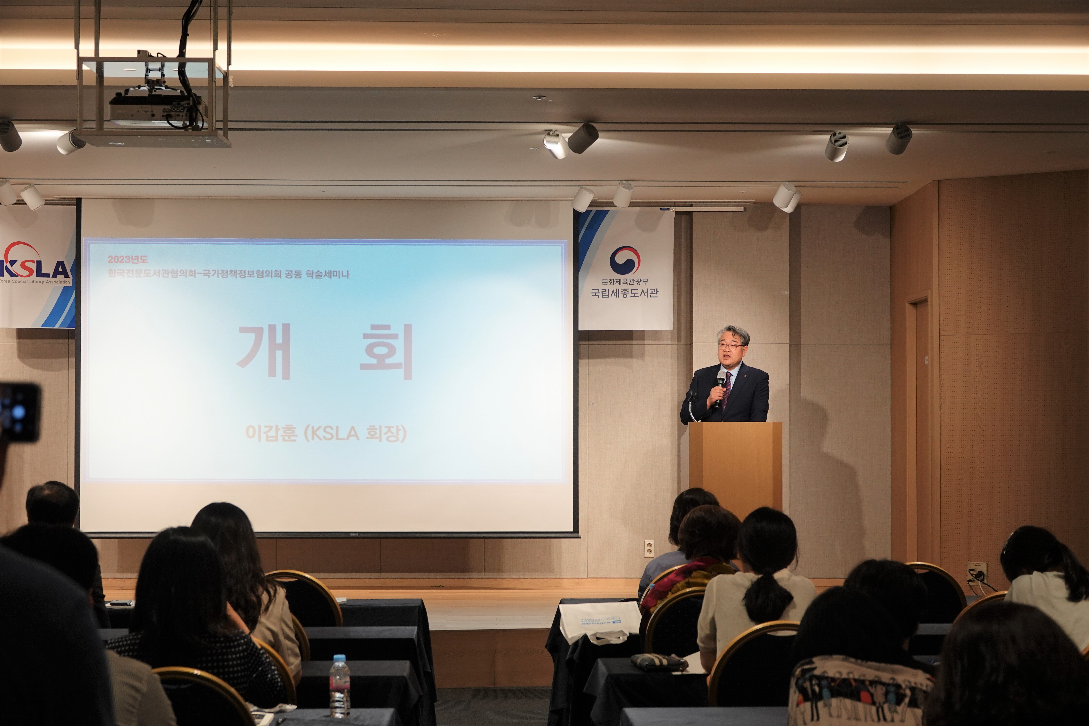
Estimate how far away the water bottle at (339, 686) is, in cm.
597.5
